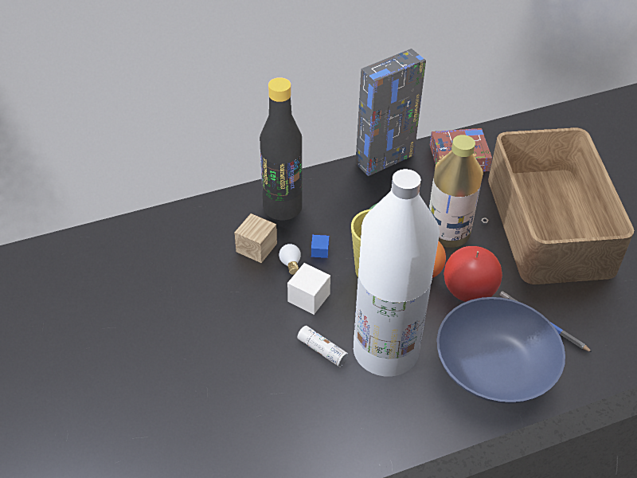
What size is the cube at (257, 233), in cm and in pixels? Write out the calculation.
Actual size ≈ 5.7 cm
Endpoints: (247, 256), (264, 219)
Size in pixels = sqrt((264 - 247)^2 + (256 - 219)^2) = 41 px
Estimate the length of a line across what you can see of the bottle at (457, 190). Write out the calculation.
Actual size ≈ 6.4 cm
Endpoints: (432, 187), (478, 194)
Size in pixels = sqrt((478 - 432)^2 + (194 - 187)^2) = 47 px
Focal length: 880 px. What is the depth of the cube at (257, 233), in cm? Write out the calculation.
Depth = focal length * actual size / size in pixels = 880 * 5.7 / 41 = 122.3 cm
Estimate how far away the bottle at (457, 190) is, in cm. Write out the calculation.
Depth = focal length * actual size / size in pixels = 880 * 6.4 / 47 = 119.8 cm
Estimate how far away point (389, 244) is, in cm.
96.9
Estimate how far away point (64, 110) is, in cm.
244.1
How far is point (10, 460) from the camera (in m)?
1.057
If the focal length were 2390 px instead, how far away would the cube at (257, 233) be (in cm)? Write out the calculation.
Depth = focal length * actual size / size in pixels = 2390 * 5.7 / 41 = 332.3 cm
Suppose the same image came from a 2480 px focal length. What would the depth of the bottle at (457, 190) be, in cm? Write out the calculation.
Depth = focal length * actual size / size in pixels = 2480 * 6.4 / 47 = 337.7 cm
